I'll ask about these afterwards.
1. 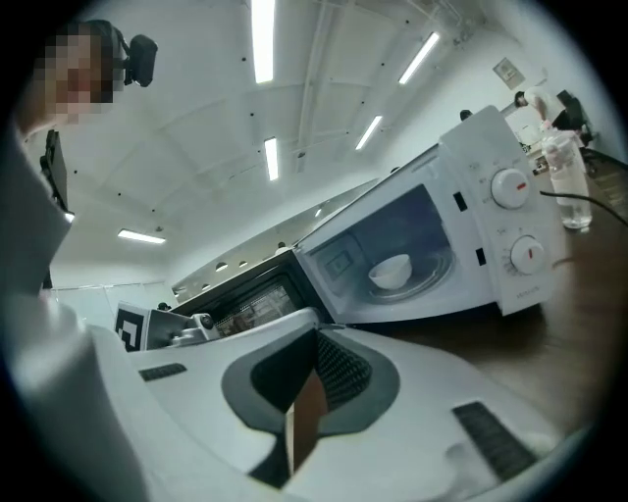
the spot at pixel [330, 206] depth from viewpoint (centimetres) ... 467.8
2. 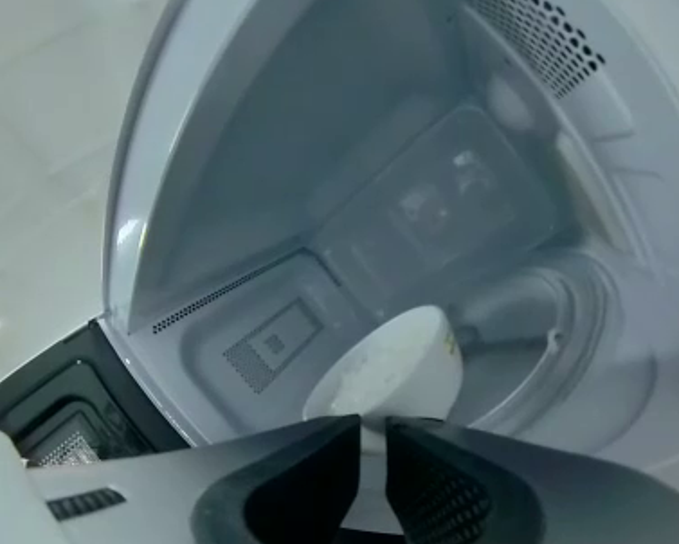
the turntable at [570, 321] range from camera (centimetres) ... 12.0
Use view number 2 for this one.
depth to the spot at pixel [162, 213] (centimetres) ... 10.5
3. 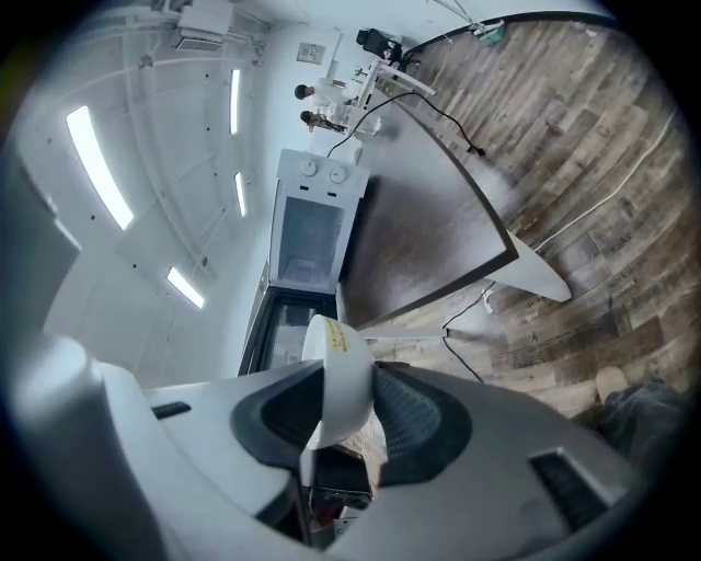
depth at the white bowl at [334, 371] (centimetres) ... 8.9
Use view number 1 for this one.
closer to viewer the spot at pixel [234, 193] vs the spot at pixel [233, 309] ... spot at pixel [233, 309]
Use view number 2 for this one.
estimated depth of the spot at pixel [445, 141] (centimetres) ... 26.6
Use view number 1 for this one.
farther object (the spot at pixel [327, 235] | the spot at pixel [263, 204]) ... spot at pixel [263, 204]
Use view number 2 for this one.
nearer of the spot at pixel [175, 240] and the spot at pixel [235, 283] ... spot at pixel [175, 240]
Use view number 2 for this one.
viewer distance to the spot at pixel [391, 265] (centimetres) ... 35.7
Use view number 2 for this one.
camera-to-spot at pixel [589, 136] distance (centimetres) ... 6.3
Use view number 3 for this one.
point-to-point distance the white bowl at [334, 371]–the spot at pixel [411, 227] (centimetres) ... 20.3
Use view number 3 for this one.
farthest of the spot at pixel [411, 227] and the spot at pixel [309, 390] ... spot at pixel [411, 227]
